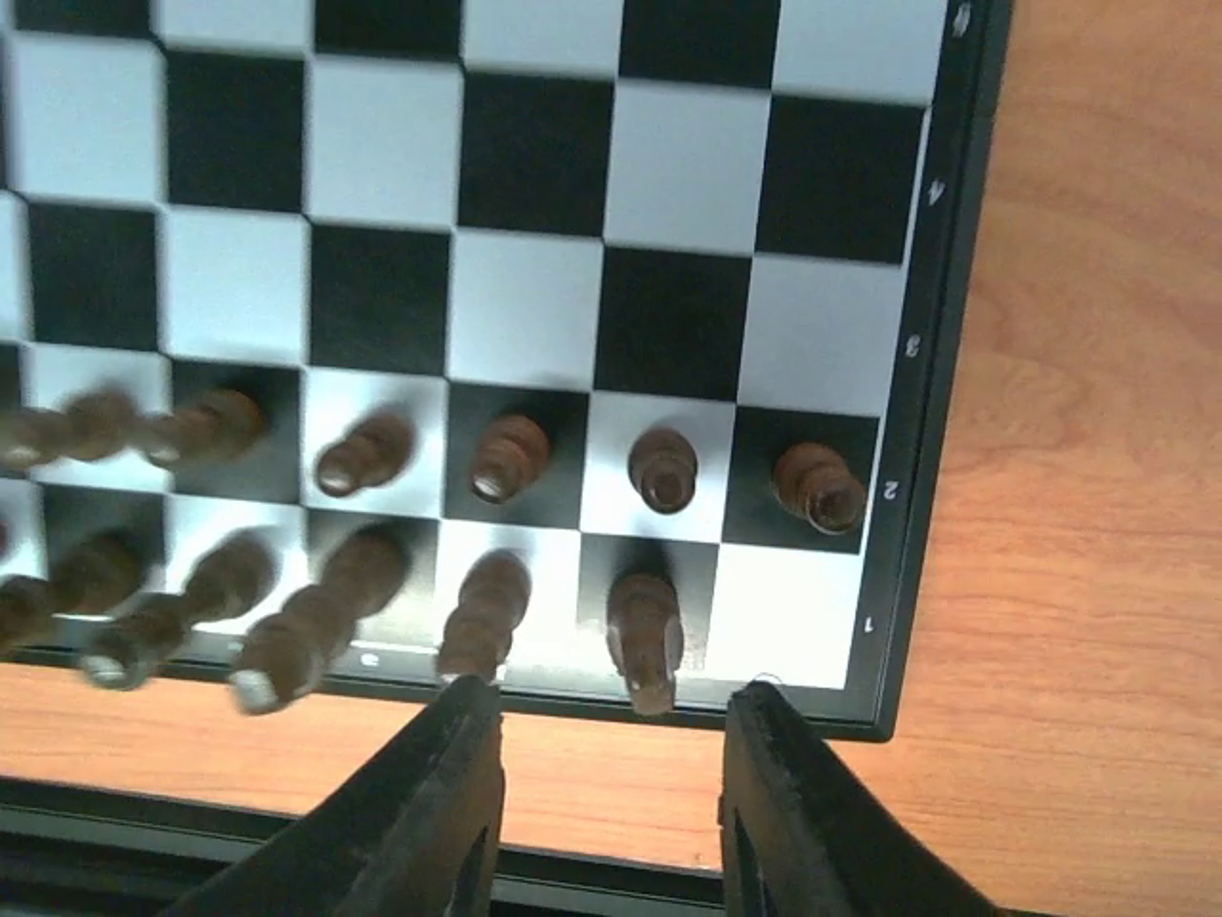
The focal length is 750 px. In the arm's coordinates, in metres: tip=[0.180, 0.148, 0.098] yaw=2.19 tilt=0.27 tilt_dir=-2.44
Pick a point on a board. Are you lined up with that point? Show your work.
Board: pixel (621, 218)
Spot straight below the gripper: (630, 548)
Gap right in the image ≈ -0.003 m
Gap up in the image ≈ 0.072 m
Image right, in the arm's axes = (cos(yaw), sin(yaw)) = (cos(2.19), sin(2.19)) = (-0.580, 0.814)
Image up, in the arm's axes = (-sin(yaw), cos(yaw)) = (-0.814, -0.580)
Move = gap right * image right + gap up * image up = -0.003 * (-0.580, 0.814) + 0.072 * (-0.814, -0.580) = (-0.057, -0.044) m
Target = tip + move = (0.180, 0.148) + (-0.057, -0.044) = (0.123, 0.104) m
Distance to move = sqrt((-0.057)^2 + (-0.044)^2) = 0.072 m
Lined up (within 0.02 m)? 0.072 >= 0.02, so no
